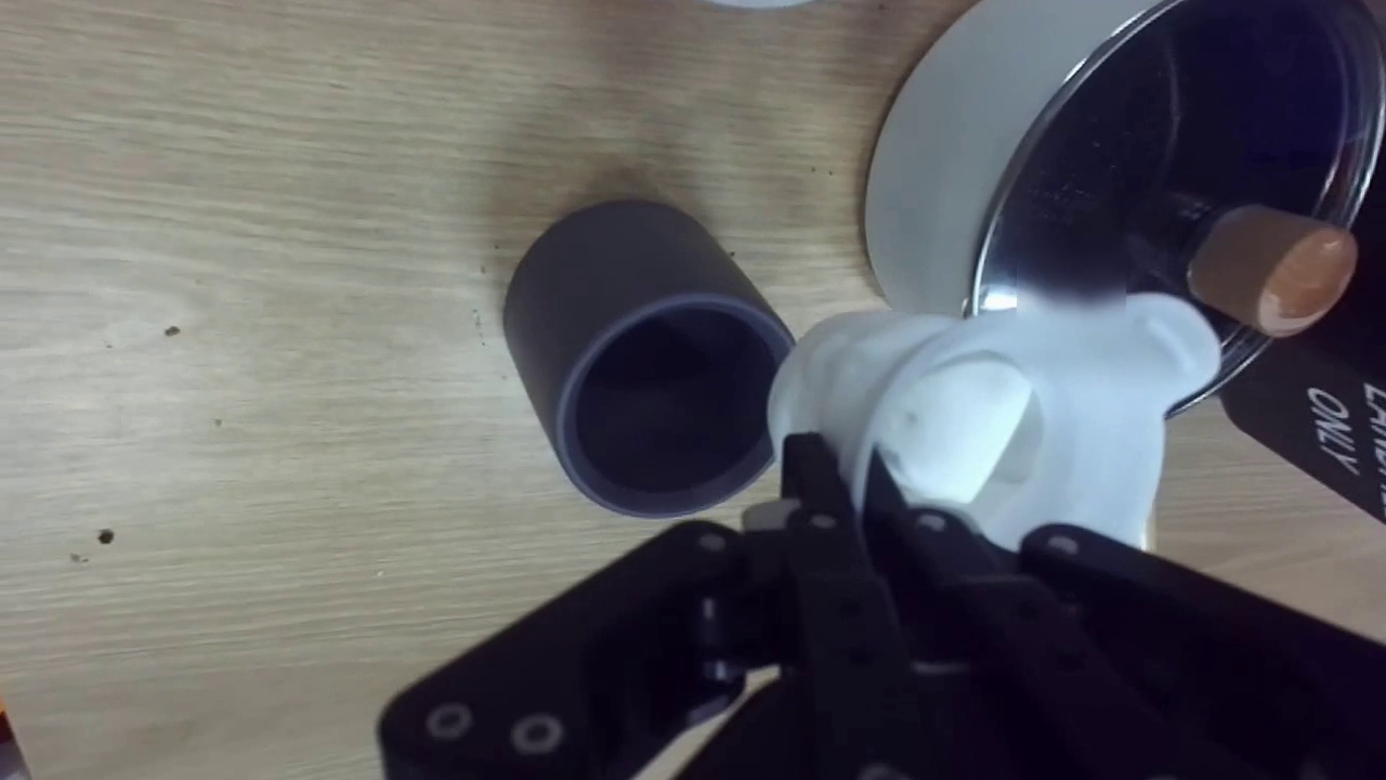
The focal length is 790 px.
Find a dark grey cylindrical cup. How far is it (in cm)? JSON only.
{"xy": [599, 339], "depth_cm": 22.8}
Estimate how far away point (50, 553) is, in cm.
29.5
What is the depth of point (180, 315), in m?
0.269
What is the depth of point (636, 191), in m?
0.299
